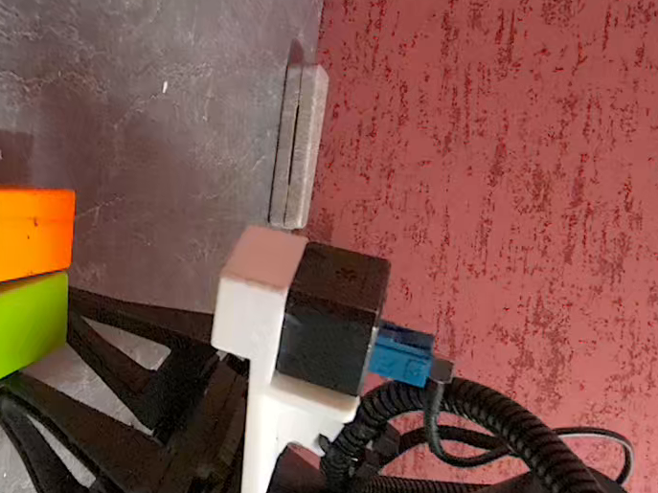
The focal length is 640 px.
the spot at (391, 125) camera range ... 34.5 inches
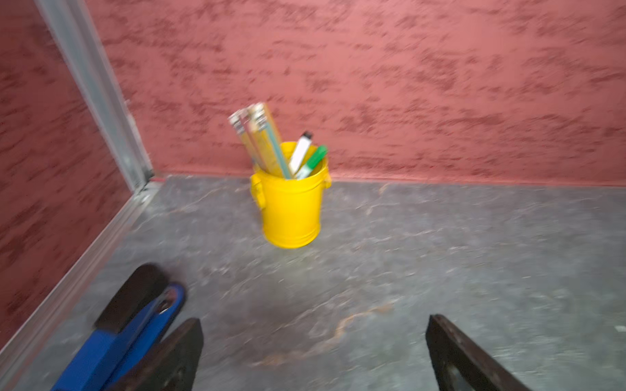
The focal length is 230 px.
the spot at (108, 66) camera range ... 14.7 inches
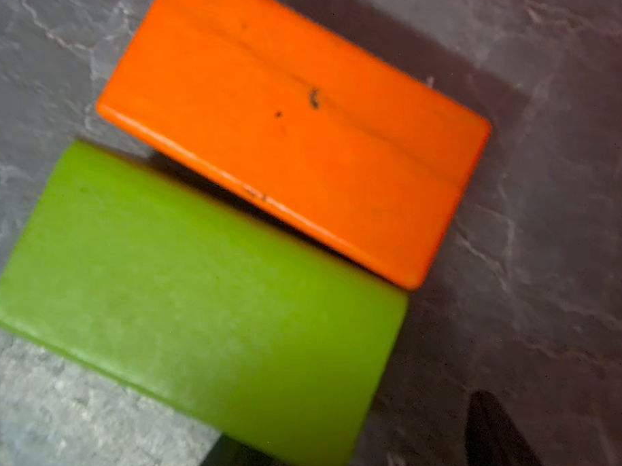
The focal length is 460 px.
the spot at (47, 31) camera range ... 4.2 inches
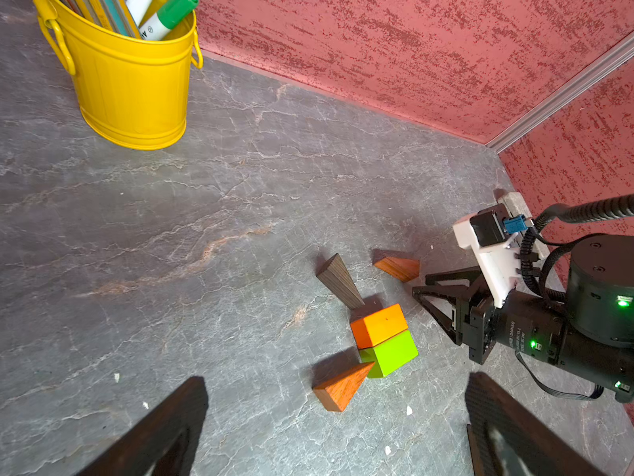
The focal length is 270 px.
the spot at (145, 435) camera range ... 2.8 inches
